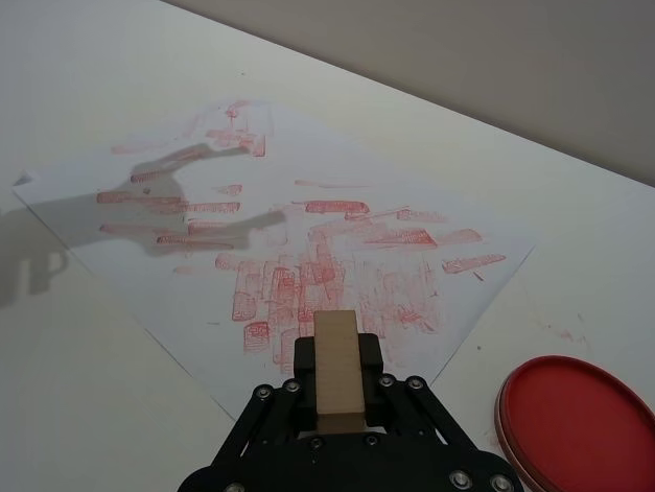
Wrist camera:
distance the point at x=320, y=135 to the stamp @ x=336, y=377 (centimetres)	23.7
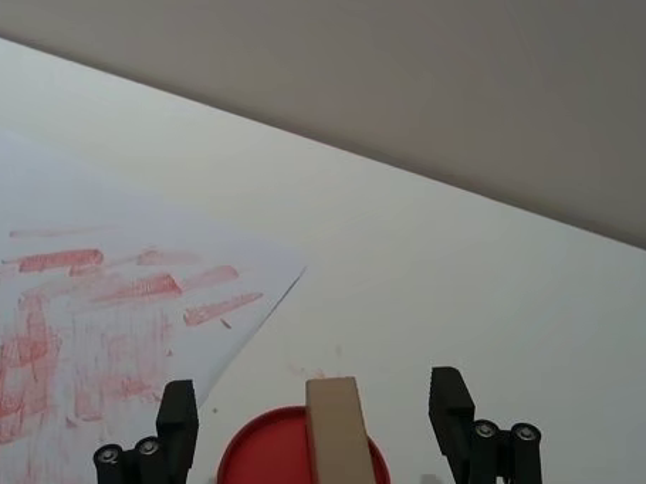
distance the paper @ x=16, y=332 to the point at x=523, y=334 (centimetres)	24.5
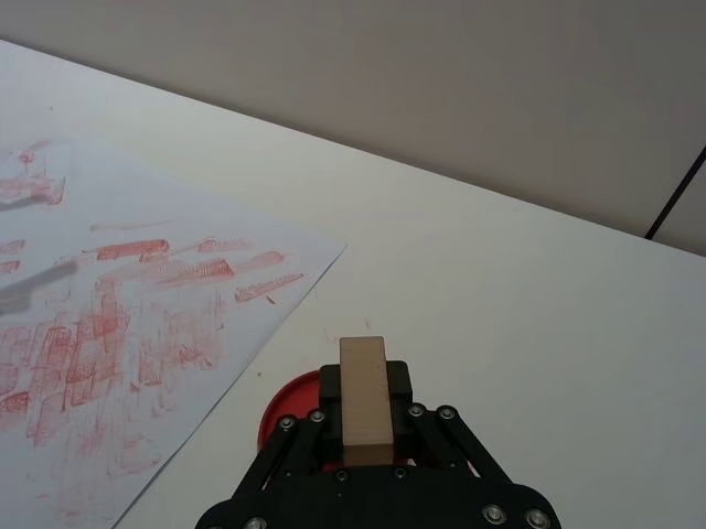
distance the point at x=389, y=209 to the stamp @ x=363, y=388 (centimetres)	18.5
